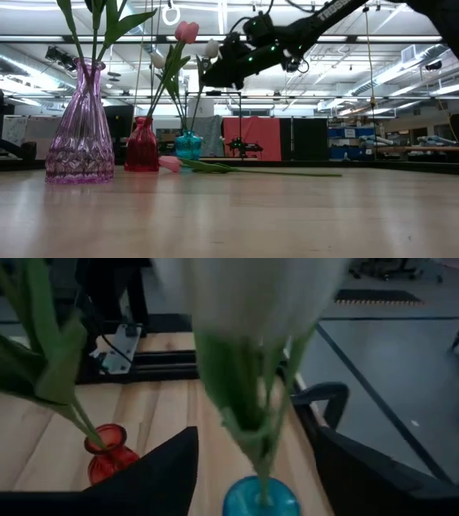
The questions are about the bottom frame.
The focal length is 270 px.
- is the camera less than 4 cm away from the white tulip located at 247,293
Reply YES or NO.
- NO
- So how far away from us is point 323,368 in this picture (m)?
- Around 2.027 m
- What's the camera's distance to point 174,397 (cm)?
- Around 45.2 cm
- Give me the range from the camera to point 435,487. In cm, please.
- Around 5.9 cm
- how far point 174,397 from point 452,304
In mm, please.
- Around 3914 mm
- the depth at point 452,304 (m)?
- Around 3.078 m
